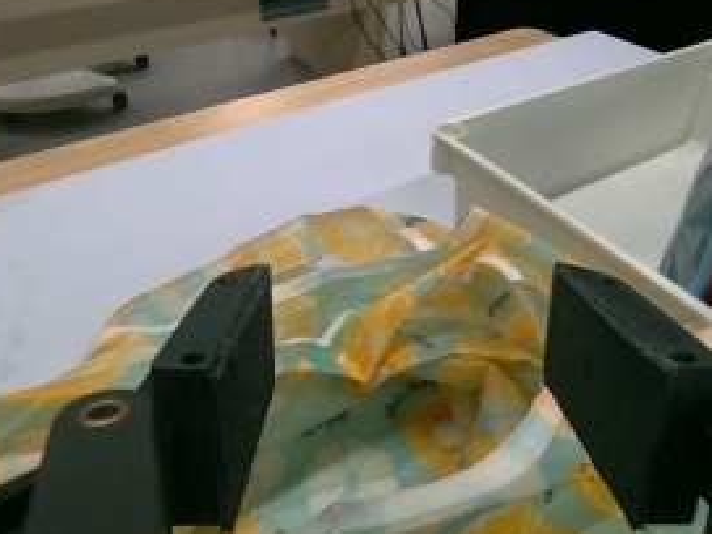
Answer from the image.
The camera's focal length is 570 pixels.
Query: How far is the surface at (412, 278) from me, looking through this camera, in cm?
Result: 24.2cm
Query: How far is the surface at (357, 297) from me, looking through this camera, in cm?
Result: 24.6cm
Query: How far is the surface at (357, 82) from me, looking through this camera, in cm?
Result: 60.5cm
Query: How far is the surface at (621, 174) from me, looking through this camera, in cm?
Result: 43.2cm
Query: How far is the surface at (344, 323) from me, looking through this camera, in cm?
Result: 23.9cm
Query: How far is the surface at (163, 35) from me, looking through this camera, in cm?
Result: 141.2cm
